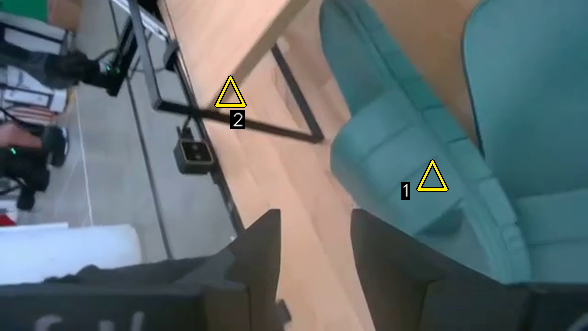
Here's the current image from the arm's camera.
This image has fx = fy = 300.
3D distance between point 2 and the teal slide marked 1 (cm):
14.0
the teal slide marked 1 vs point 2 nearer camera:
teal slide marked 1
